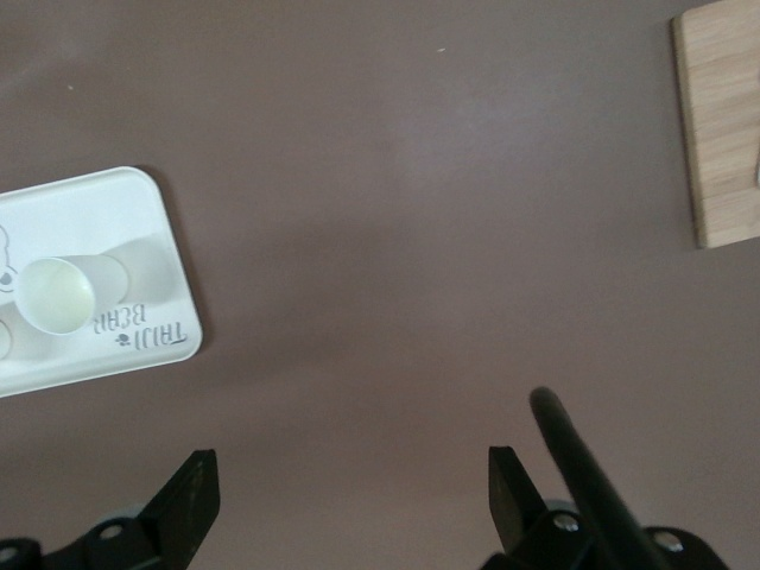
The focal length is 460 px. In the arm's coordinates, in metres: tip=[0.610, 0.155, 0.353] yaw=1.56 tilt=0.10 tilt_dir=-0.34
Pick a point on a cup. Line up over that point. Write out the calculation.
Cup: pixel (62, 293)
Where the gripper would land: (379, 274)
Gap right in the image ≈ -0.301 m
Gap up in the image ≈ -0.001 m
Image right, in the arm's axes = (cos(yaw), sin(yaw)) = (cos(1.56), sin(1.56)) = (0.011, 1.000)
Image up, in the arm's axes = (-sin(yaw), cos(yaw)) = (-1.000, 0.011)
Move = gap right × image right + gap up × image up = -0.301 × (0.011, 1.000) + (-0.001) × (-1.000, 0.011) = (-0.002, -0.301) m
Target = tip + move = (0.610, 0.155) + (-0.002, -0.301) = (0.608, -0.146) m
Distance to move = √((-0.002)² + (-0.301)²) = 0.301 m
Lined up before moving (within 0.02 m)? 0.301 ≥ 0.02, so no
